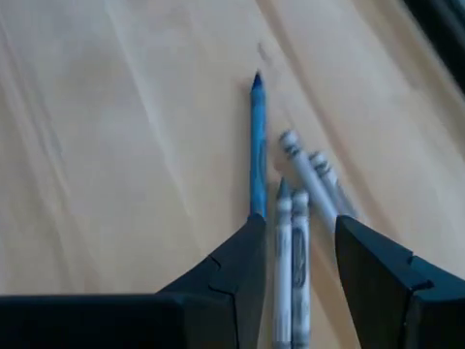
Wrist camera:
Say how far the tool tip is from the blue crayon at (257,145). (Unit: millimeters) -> 73
